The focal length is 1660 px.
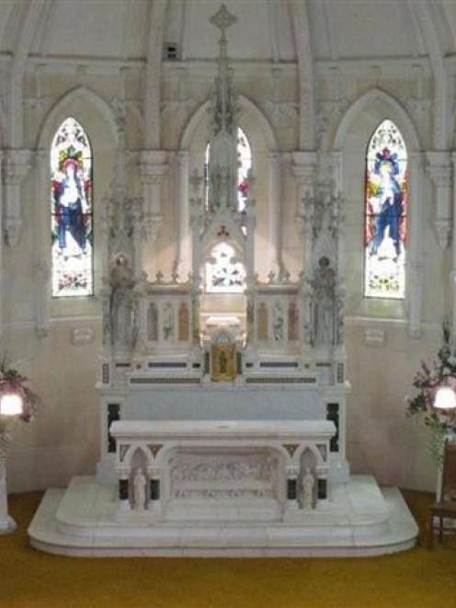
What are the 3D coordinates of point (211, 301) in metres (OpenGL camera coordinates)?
(-0.25, 0.04, -25.98)

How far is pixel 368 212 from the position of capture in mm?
26359

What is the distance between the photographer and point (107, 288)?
79.0 feet

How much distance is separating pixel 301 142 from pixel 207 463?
5739 mm

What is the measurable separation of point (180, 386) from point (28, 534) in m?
3.10

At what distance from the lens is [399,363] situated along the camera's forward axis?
2584cm

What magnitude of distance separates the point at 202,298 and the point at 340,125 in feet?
11.3

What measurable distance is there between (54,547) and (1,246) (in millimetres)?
5083

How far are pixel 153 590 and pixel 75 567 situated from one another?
4.42ft

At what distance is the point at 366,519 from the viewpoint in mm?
22547

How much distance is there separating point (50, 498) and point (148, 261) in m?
4.09

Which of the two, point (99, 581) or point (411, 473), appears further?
point (411, 473)

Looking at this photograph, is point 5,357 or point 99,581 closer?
point 99,581

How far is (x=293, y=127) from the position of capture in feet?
85.4

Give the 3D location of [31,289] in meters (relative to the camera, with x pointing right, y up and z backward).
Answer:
(-3.02, 0.23, -25.55)

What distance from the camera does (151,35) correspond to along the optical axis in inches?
1005

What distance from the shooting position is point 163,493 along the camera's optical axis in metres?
22.6

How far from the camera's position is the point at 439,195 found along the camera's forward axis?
2505 cm

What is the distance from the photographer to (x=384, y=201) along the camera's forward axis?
2625 centimetres

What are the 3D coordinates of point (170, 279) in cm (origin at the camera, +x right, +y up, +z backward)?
(-90, 39, -2616)

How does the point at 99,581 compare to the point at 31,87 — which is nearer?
the point at 99,581
